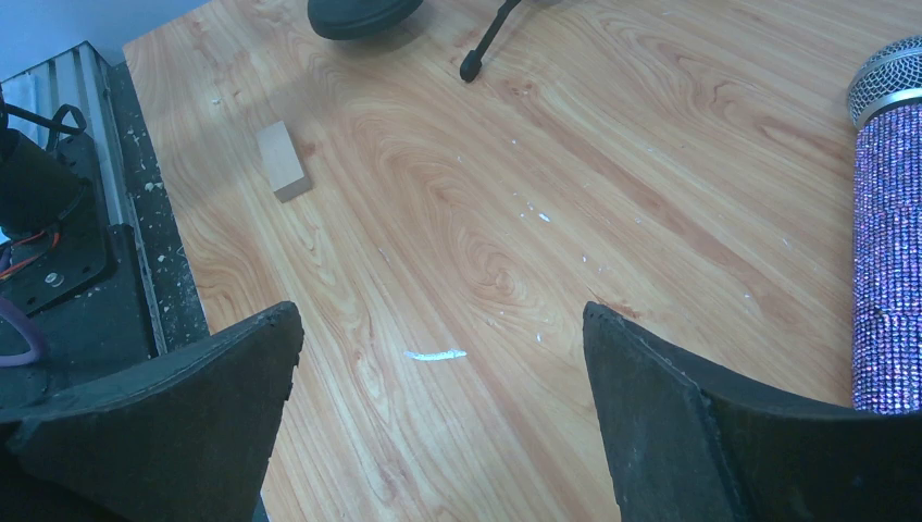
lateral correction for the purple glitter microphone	right
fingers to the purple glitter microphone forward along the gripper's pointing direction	5 inches
